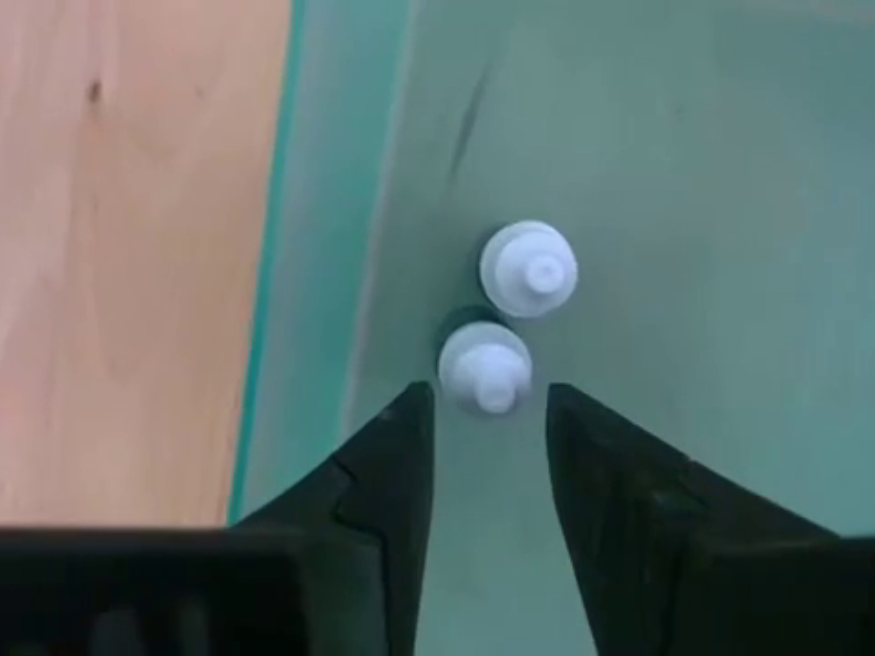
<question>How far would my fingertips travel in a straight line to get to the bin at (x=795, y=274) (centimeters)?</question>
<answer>About 8.9 centimeters.</answer>
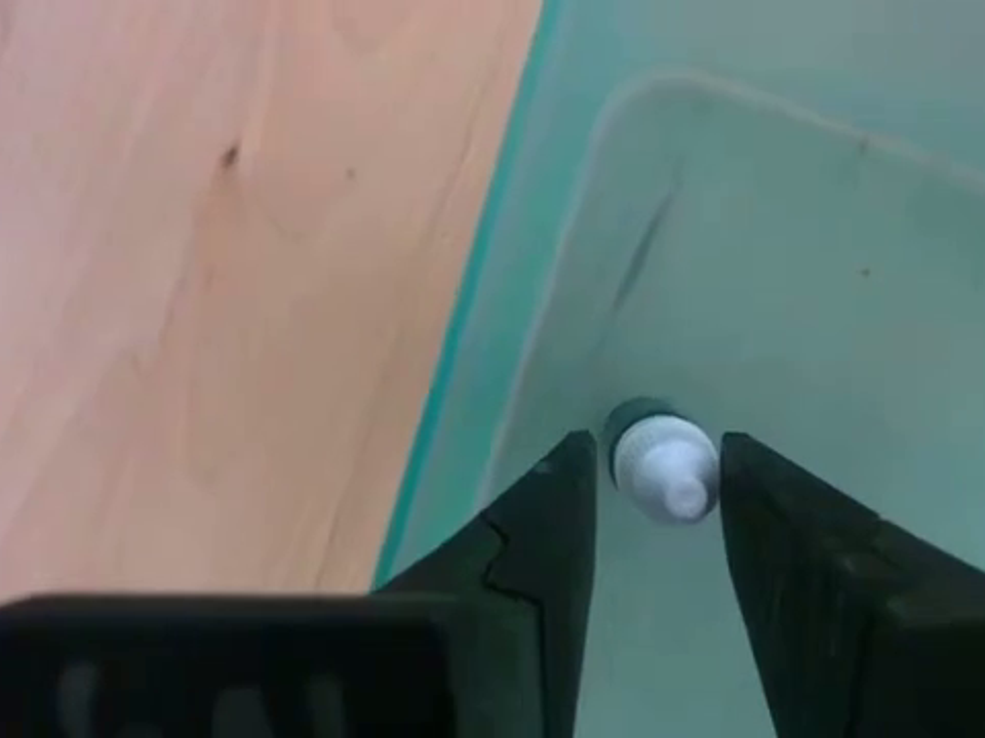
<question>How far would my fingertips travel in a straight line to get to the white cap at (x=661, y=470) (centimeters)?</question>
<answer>About 0.3 centimeters.</answer>
